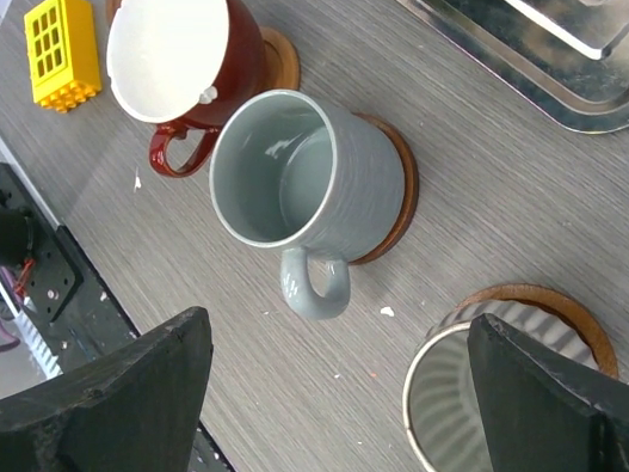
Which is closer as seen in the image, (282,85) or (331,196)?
(331,196)

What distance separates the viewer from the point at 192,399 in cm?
13.2

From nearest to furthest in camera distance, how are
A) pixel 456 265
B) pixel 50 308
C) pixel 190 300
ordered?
pixel 456 265 < pixel 190 300 < pixel 50 308

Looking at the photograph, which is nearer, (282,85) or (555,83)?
(555,83)

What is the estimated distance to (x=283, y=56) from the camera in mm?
410

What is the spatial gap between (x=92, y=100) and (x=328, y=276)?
1.194ft

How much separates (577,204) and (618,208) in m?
0.023

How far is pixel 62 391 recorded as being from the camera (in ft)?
0.292

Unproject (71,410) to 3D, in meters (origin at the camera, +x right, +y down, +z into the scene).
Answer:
(-0.036, 0.026, 0.079)

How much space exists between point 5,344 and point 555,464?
2.127 feet

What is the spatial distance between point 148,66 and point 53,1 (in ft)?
0.716

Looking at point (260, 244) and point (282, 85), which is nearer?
point (260, 244)

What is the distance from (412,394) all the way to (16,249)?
463 mm

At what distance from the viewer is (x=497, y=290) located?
0.313 meters

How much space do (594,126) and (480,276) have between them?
0.365 ft

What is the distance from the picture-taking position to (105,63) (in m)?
0.539

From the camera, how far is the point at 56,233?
557 mm

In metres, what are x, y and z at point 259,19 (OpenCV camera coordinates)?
(-0.044, -0.177, 0.435)

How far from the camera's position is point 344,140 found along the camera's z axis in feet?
0.932

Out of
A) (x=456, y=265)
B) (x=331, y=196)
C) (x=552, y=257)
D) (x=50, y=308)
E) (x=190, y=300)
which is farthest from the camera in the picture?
(x=50, y=308)

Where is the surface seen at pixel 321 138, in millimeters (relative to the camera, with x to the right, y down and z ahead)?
(6, -71, 379)

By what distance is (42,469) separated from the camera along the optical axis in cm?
6.9

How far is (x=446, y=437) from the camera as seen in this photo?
26.4 cm
